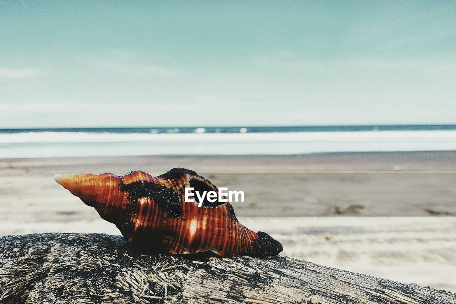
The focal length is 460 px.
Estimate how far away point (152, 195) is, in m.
0.19
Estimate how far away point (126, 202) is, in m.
0.18
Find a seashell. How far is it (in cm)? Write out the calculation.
Location: (168, 212)
Edges: (53, 177), (282, 249)
Apparent size = sqrt((282 - 53)^2 + (249 - 177)^2) = 240 px
True size ≈ 9.7 cm
Depth = focal length * true size / apparent size = 460 * 9.7 / 240 = 18.6 cm
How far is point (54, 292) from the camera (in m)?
0.16
